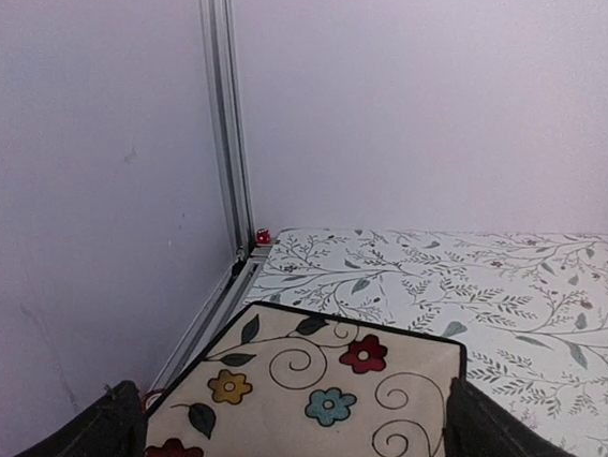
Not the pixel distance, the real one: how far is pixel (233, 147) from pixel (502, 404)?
The distance from pixel (233, 147) to pixel (502, 404) is 43.6cm.
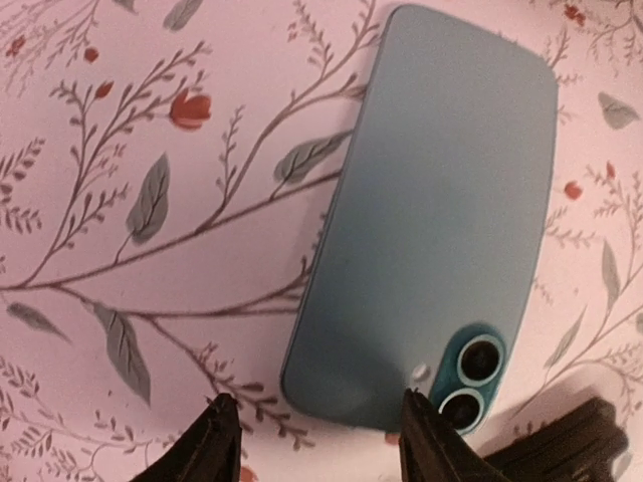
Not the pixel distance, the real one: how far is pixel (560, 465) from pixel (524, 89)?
The distance from pixel (560, 465) to pixel (524, 89) is 14.0cm.
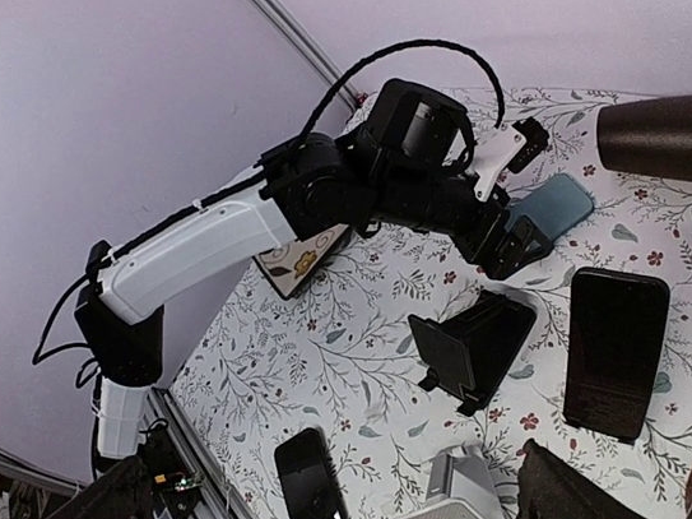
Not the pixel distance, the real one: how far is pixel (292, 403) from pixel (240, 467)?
The distance from pixel (292, 403) to pixel (240, 467) is 12.2cm.
